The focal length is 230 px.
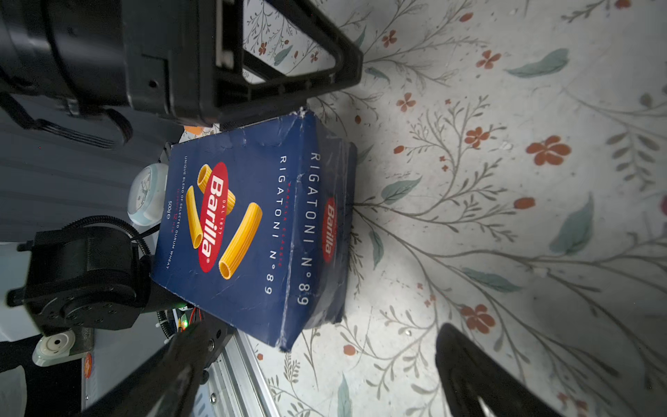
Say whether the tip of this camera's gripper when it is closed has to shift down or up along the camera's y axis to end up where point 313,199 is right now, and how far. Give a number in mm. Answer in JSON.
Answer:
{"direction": "up", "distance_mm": 53}

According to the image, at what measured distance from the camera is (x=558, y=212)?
0.402ft

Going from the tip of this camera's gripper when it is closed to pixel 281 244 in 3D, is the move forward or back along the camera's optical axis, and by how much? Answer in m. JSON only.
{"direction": "forward", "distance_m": 0.038}

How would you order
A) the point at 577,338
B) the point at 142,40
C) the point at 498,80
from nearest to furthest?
the point at 142,40, the point at 577,338, the point at 498,80

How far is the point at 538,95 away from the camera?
0.135 metres

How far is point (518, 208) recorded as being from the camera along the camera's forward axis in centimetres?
13.2

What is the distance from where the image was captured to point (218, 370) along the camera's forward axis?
0.264 m

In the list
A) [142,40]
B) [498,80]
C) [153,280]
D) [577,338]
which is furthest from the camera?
[153,280]

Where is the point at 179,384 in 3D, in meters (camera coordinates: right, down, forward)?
(-0.050, 0.058, 0.081)

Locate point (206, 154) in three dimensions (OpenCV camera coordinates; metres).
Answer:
(-0.101, -0.041, 0.202)

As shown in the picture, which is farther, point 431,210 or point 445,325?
point 431,210

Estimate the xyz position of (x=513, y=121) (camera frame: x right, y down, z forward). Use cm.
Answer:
(11.5, -4.7, 14.0)

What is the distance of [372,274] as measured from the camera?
0.177 m

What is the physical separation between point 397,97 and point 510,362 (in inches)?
6.94

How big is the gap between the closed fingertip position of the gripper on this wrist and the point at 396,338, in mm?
89

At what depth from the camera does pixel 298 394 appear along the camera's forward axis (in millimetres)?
198

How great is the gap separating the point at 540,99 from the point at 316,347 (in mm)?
221

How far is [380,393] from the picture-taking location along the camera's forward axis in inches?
6.28

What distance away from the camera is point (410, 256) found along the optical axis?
0.163 meters

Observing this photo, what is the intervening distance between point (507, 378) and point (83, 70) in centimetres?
18.1

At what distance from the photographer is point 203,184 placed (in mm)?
198

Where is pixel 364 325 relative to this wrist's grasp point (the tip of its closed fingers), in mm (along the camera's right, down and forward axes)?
(30, 33, 79)

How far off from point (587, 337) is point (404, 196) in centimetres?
11.0

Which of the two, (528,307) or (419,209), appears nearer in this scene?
(528,307)

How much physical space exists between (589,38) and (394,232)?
0.145 meters

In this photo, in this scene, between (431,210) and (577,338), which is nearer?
(577,338)

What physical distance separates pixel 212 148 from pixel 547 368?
250 mm
